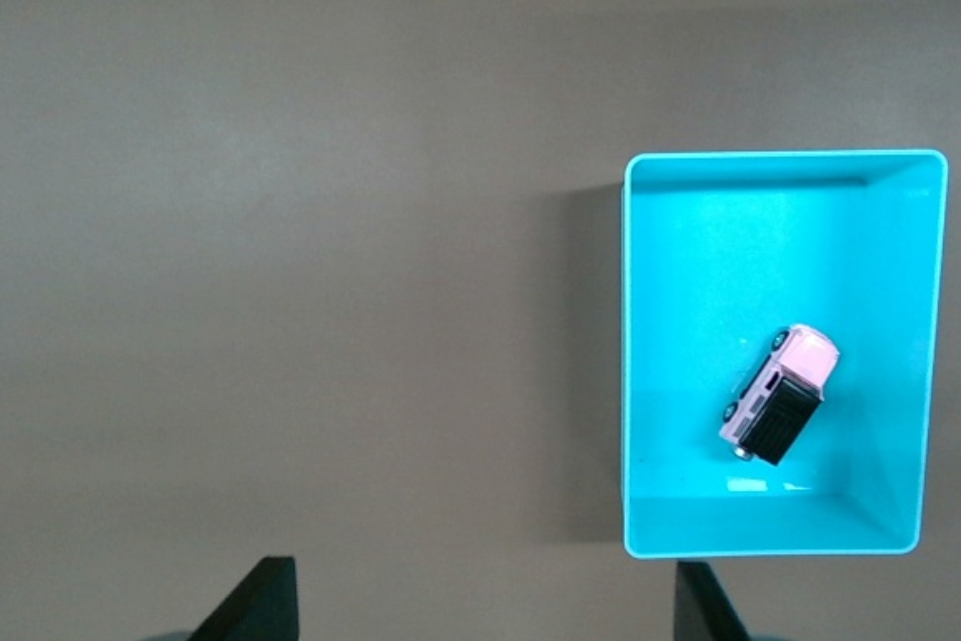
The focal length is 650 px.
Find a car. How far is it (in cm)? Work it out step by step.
Location: (773, 408)
Endpoints: (738, 456), (822, 334)
Size in the image = √((822 − 738)² + (456 − 334)²) = 148 px
Physical size ≈ 12.2 cm
Distance from the camera = focal length × physical size ÷ size in the image = 650 × 12.2 ÷ 148 = 53.6 cm
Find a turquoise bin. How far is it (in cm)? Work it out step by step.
Location: (748, 245)
Endpoints: (624, 353), (934, 355)
Size in the image = √((934 − 624)² + (355 − 353)²) = 310 px
Physical size ≈ 23.9 cm
Distance from the camera = focal length × physical size ÷ size in the image = 650 × 23.9 ÷ 310 = 50.1 cm
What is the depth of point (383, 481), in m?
0.59
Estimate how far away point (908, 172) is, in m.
0.49
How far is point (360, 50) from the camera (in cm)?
53.6
